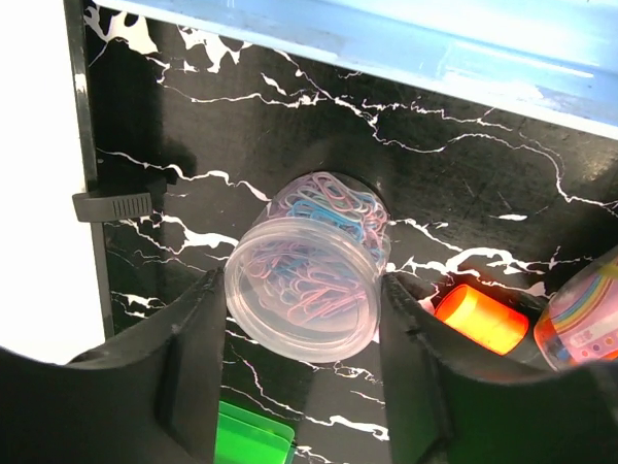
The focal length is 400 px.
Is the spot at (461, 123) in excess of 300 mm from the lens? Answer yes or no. no
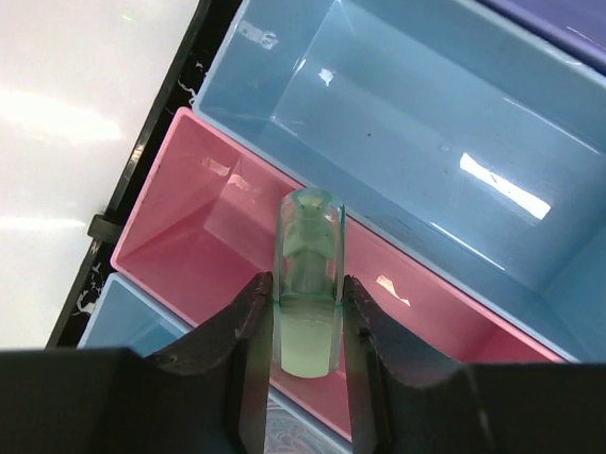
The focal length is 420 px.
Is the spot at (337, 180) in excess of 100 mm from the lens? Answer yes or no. yes
